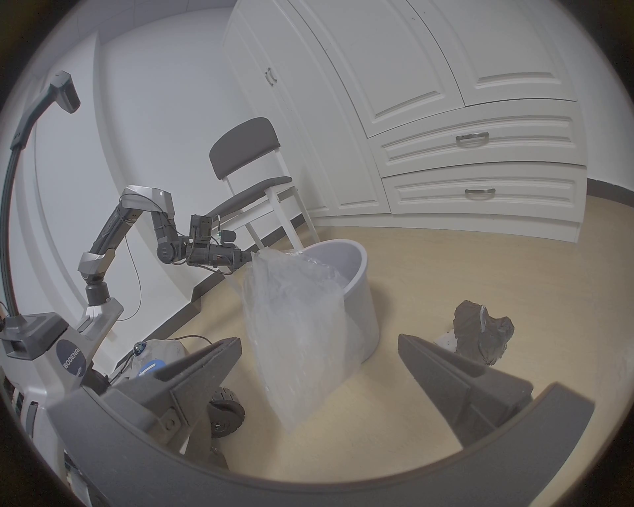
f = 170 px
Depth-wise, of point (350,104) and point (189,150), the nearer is point (350,104).
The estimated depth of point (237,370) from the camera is 46 cm.
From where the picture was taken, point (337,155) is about 80 cm away.
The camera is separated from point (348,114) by 61 cm.
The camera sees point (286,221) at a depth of 55 cm.
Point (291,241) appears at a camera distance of 57 cm.
